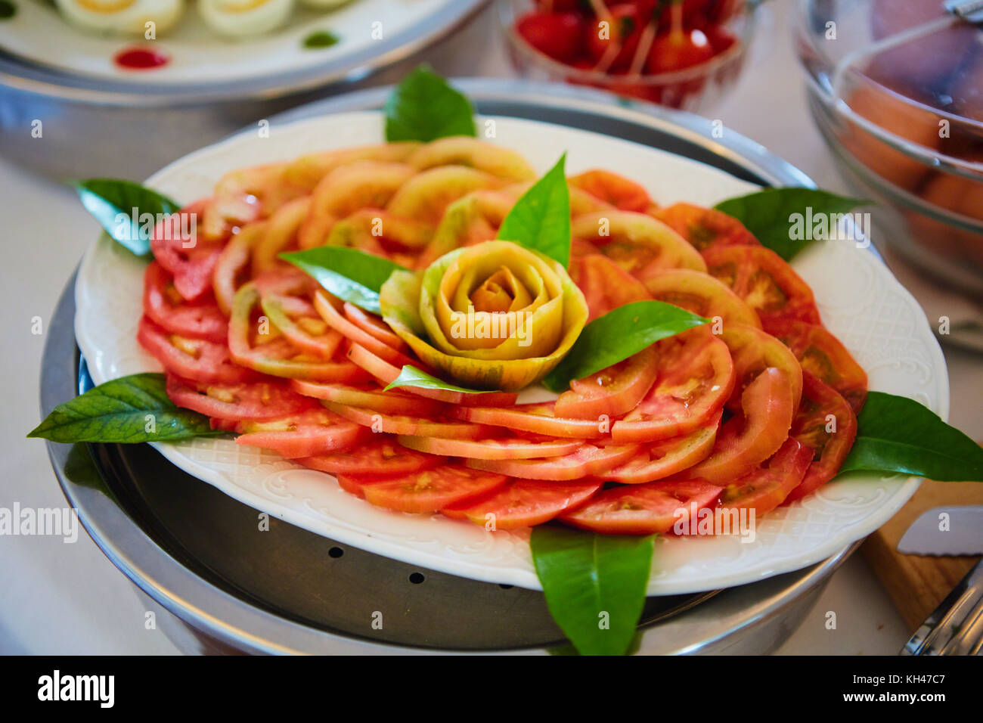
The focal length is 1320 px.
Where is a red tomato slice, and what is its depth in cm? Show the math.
Pixel: (491, 447)
Edges: (398, 441), (575, 451)
Size in pixels = sqrt((575 - 398)^2 + (451 - 441)^2) = 177 px
Actual size ≈ 6.8 cm
Depth = focal length * actual size / size in pixels = 1320 * 6.8 / 177 = 50.7 cm
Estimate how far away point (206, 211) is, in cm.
60.2
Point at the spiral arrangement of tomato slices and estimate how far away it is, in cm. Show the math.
Pixel: (491, 442)
Edges: (147, 285), (855, 408)
Size in pixels = sqrt((855 - 147)^2 + (408 - 285)^2) = 719 px
Actual size ≈ 29.3 cm
Depth = focal length * actual size / size in pixels = 1320 * 29.3 / 719 = 53.8 cm
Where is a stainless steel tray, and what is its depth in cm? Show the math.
Pixel: (348, 582)
Edges: (130, 576), (808, 181)
Size in pixels = sqrt((808 - 130)^2 + (576 - 181)^2) = 785 px
Actual size ≈ 31.4 cm
Depth = focal length * actual size / size in pixels = 1320 * 31.4 / 785 = 52.8 cm
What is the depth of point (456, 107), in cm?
64.9
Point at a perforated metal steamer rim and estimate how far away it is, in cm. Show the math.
Pixel: (301, 635)
Edges: (141, 588), (808, 181)
Size in pixels = sqrt((808 - 141)^2 + (588 - 181)^2) = 781 px
Actual size ≈ 30.3 cm
Depth = focal length * actual size / size in pixels = 1320 * 30.3 / 781 = 51.2 cm
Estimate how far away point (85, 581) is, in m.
0.589
